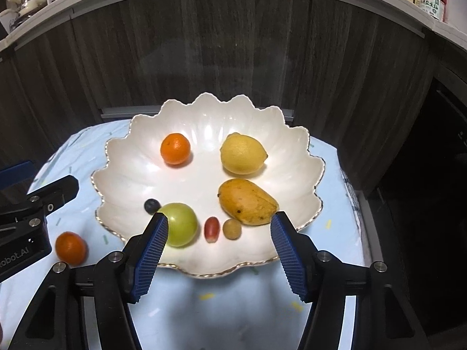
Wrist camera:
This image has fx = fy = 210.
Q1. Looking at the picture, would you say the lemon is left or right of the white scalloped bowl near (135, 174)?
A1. right

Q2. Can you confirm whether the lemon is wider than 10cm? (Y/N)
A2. N

